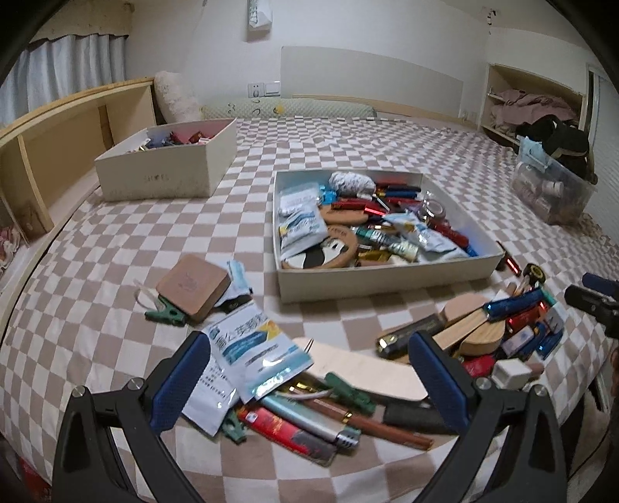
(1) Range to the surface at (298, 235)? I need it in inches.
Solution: Approx. 11.5 inches.
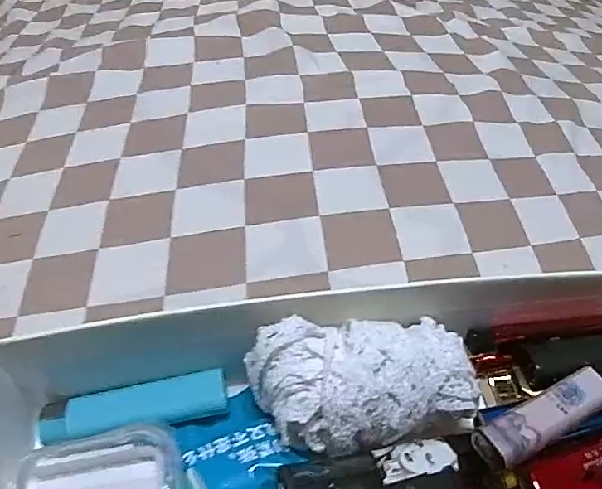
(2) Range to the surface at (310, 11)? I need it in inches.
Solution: Approx. 18.3 inches.
